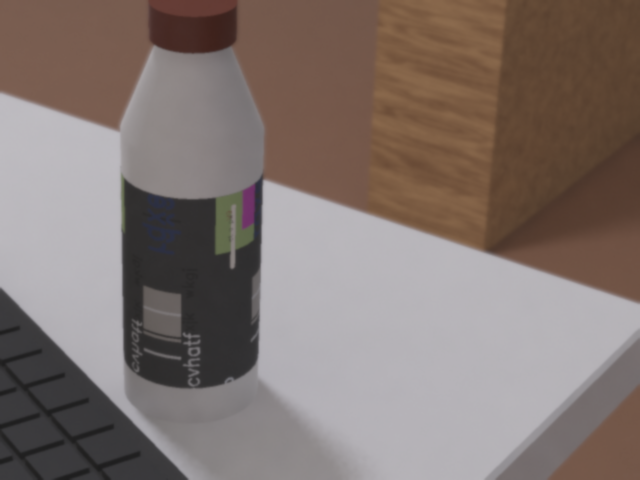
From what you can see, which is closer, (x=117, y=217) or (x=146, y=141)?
(x=146, y=141)

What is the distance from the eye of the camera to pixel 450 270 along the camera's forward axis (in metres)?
0.762

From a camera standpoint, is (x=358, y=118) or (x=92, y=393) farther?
(x=358, y=118)

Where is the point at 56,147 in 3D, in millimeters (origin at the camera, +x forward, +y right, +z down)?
(855, -125, -44)

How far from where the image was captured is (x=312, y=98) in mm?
2699

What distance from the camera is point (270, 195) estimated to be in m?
0.819

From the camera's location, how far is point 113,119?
8.544 ft

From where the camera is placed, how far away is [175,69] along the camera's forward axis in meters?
0.601

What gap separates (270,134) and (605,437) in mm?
836

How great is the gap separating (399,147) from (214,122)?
1689mm

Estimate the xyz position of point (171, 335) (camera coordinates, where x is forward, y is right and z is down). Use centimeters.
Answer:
(63.6, -5.2, 3.4)

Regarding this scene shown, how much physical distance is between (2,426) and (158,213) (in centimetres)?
9.1

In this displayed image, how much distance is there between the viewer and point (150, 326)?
0.638m

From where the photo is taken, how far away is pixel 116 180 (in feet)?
2.711

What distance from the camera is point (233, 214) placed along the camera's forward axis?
0.619m

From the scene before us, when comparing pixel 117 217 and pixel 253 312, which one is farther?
pixel 117 217

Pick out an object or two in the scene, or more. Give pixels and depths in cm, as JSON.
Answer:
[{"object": "bottle", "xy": [191, 220], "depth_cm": 61.4}]

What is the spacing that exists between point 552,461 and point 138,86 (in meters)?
0.212
